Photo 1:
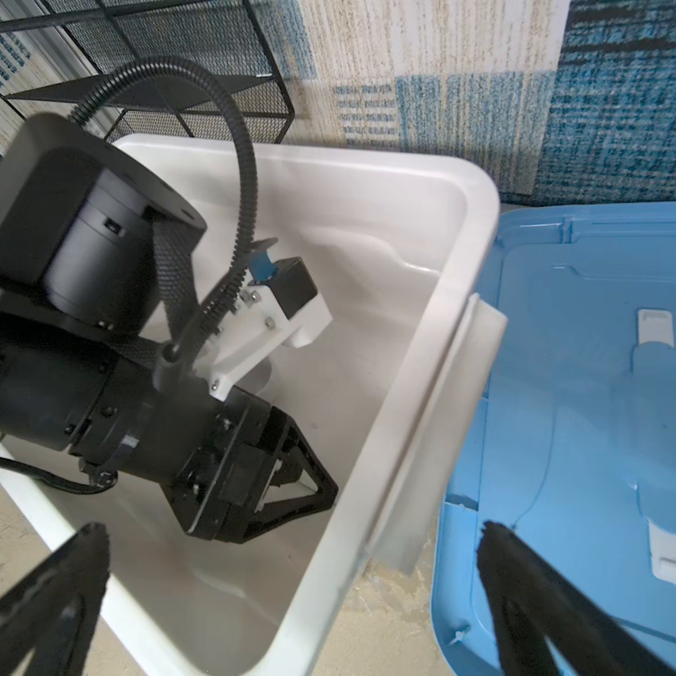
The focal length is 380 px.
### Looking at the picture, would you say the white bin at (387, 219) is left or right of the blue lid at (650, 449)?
left

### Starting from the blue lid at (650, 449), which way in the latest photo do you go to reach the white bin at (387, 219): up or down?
up

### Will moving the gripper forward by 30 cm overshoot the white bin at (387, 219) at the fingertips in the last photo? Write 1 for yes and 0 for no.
1

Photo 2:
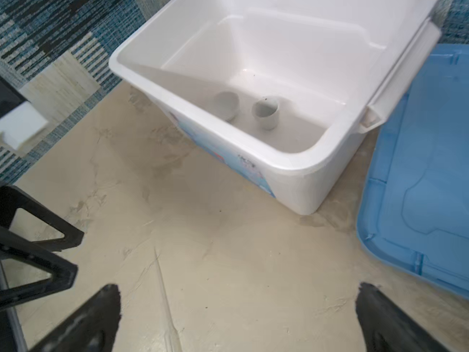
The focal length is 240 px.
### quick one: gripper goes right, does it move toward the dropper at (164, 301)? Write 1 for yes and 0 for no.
0

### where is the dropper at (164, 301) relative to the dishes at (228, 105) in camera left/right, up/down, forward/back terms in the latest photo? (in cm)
8.1 to the left / 27.0 down / 11.5 back

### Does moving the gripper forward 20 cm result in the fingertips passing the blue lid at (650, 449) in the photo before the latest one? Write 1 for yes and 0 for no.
1

